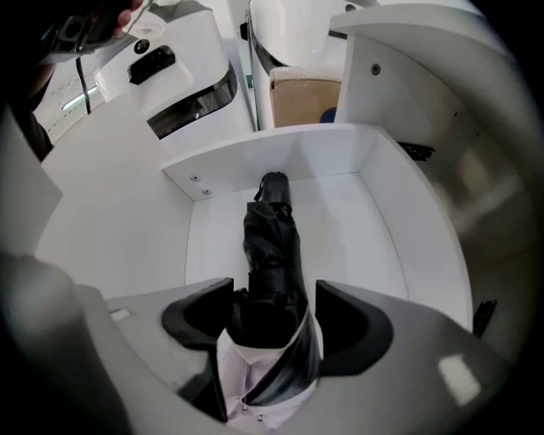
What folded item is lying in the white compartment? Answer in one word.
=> Umbrella
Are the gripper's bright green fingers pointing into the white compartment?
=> The gripper's fingers are black, not bright green.
If I drew a straight line from the open drawer at (x=383, y=228) to the point at (x=348, y=212), how long would it be (mm)? Reply in plain English.
=> roughly 55 millimetres
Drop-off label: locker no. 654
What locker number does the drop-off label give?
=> Locker no. 654
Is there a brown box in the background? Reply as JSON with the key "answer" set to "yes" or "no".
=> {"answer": "yes"}
